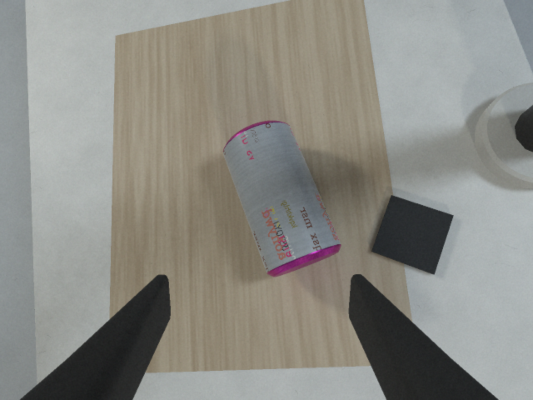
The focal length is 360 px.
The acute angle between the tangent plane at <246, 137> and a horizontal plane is 9°.
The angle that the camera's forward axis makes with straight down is 16°.
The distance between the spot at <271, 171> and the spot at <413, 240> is 13.9 cm.
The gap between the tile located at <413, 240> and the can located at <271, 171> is 3.3 cm.
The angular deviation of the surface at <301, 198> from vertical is 58°.
